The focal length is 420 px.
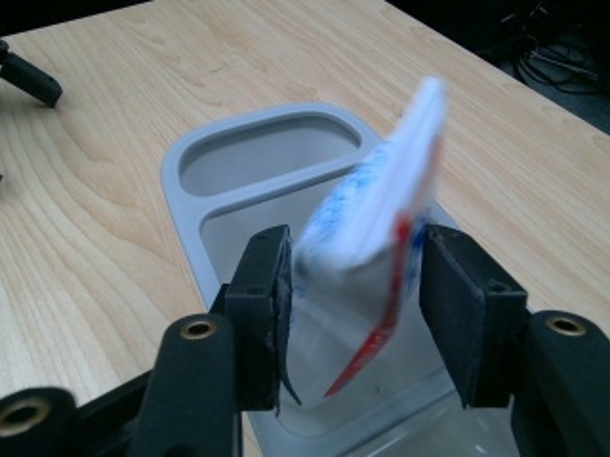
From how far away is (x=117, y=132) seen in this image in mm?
323

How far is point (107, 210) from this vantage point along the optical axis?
27.6cm

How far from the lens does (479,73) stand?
37.9cm

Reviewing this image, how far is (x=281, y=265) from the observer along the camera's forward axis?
87 millimetres

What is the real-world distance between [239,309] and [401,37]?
416 millimetres

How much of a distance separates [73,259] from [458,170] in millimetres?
263

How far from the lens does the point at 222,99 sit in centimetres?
34.9

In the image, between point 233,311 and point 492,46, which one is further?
point 492,46

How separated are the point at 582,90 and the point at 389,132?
157.6 cm

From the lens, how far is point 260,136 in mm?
160

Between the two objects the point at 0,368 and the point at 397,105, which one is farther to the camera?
the point at 397,105

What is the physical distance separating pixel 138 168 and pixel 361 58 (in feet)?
0.748

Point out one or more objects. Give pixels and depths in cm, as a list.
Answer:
- grey two-compartment container (197, 179): 15.1 cm

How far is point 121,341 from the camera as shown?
0.222 metres

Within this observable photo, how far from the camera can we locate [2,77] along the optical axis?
1.040ft

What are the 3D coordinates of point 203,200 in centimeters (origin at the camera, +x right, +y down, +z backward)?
(-3.0, -0.8, -12.4)

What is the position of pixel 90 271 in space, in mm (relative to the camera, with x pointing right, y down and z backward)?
(-125, 25, -248)

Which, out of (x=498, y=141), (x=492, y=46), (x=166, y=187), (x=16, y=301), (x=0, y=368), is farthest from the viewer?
(x=492, y=46)
